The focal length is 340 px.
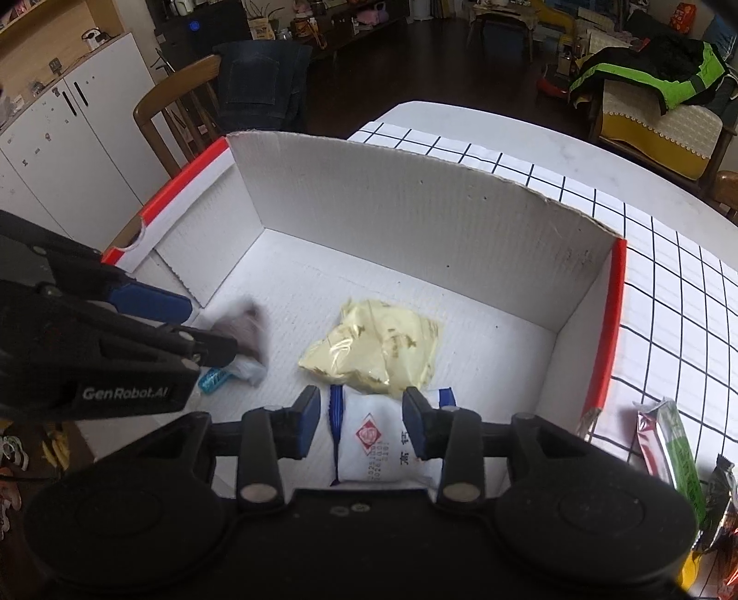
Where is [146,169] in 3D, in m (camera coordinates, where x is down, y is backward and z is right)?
(-0.747, -1.394, -1.091)

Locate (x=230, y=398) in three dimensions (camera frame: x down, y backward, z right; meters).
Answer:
(0.061, -0.235, -0.095)

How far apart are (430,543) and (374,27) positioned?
373.6 centimetres

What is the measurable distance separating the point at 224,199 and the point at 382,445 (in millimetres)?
223

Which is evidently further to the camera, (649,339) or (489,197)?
(649,339)

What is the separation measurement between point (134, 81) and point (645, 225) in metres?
1.902

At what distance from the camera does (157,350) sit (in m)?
0.105

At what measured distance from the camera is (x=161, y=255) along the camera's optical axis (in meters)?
0.221

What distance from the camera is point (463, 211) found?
0.618 feet

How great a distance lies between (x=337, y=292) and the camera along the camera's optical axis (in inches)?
10.56

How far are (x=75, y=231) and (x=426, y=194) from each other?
1721 mm

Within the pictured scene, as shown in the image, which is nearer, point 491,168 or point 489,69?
point 491,168

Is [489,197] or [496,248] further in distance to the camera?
[496,248]

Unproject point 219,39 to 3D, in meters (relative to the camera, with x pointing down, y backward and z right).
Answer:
(-1.545, -1.334, -0.783)

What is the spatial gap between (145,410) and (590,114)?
203.5cm

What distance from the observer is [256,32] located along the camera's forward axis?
5.157 ft

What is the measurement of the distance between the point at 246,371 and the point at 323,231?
0.129 m

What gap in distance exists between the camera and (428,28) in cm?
269.8

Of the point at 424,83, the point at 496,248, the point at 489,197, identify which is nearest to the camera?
the point at 489,197

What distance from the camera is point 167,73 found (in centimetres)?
135.3

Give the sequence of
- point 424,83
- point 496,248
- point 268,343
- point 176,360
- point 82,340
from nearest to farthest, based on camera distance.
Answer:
point 82,340, point 176,360, point 496,248, point 268,343, point 424,83

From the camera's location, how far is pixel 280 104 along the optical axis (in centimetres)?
85.8

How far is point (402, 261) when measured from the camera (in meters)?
0.257
